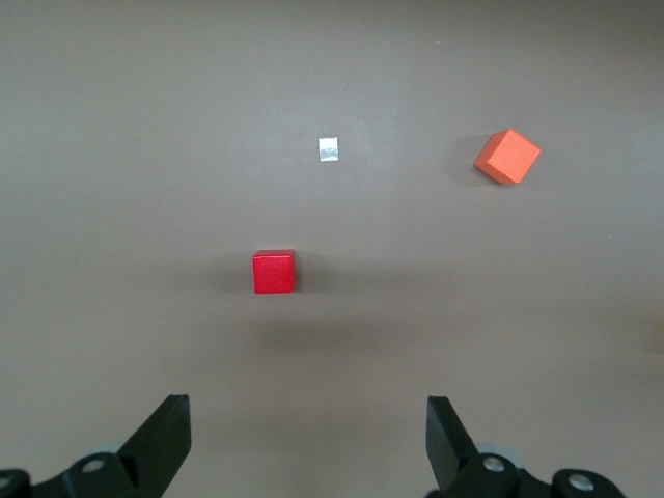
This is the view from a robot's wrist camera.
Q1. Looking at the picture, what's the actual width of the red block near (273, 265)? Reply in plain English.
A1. I'd estimate 5.1 cm.

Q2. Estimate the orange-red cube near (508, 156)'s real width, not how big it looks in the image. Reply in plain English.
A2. Somewhere near 5.9 cm.

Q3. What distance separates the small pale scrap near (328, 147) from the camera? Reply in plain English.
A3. About 53.1 cm from the camera.

